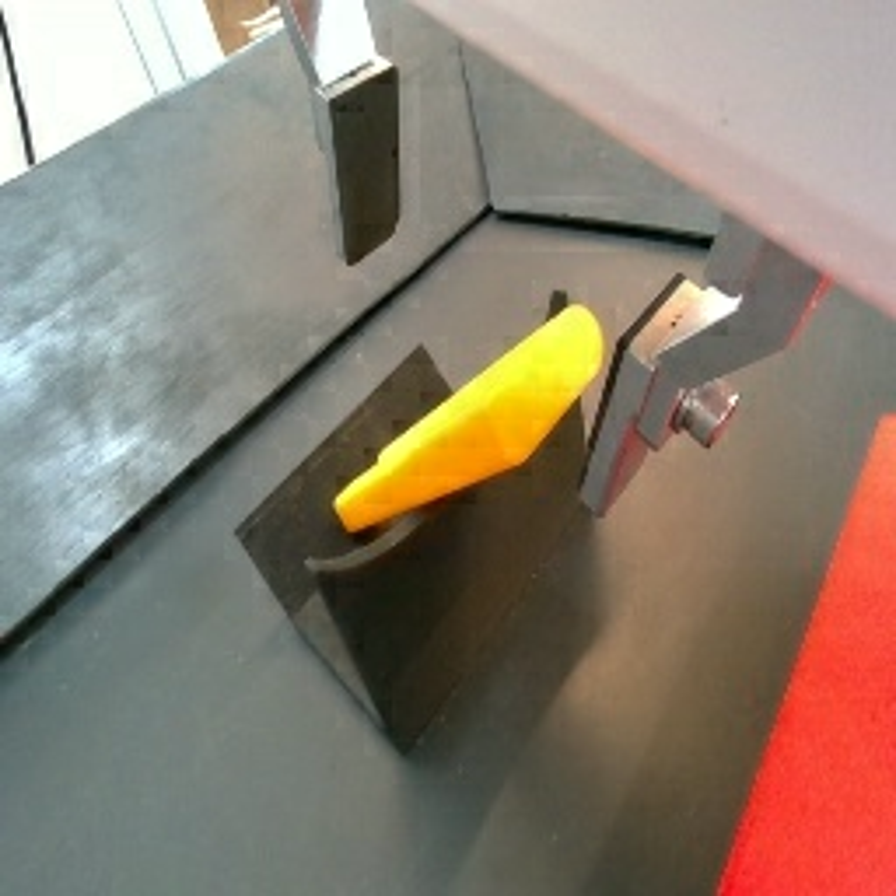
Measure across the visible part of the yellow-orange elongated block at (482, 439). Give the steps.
True span ~ 2.1 cm
Edges: (452, 400), (503, 466)
Apparent span = sqrt((503 - 452)**2 + (466 - 400)**2) = 83 px
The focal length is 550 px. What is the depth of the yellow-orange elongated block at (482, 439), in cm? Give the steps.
Depth = focal length * true span / apparent span = 550 * 2.1 / 83 = 13.9 cm
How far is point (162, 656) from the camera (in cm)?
26.7
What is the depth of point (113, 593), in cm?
31.1
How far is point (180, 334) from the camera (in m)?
0.371
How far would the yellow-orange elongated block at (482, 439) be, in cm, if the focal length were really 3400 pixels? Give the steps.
Depth = focal length * true span / apparent span = 3400 * 2.1 / 83 = 86.0 cm
